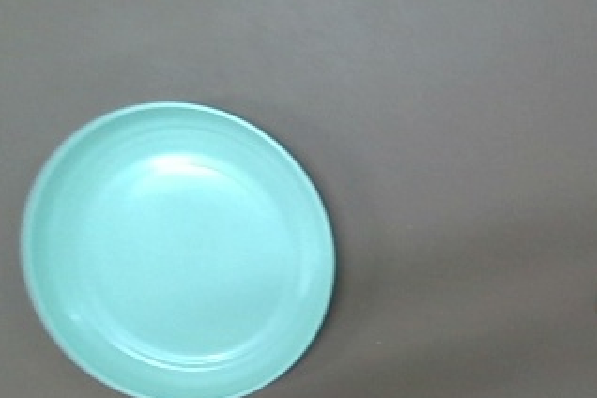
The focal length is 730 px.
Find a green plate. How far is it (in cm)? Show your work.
Pixel: (177, 237)
Edges: (21, 254), (333, 254)
Apparent span = 333 - 21 = 312 px
Physical span ≈ 19.8 cm
Depth = focal length · physical span / apparent span = 730 · 19.8 / 312 = 46.3 cm
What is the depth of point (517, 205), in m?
0.490
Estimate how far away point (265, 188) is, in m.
0.471
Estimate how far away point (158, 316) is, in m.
0.492
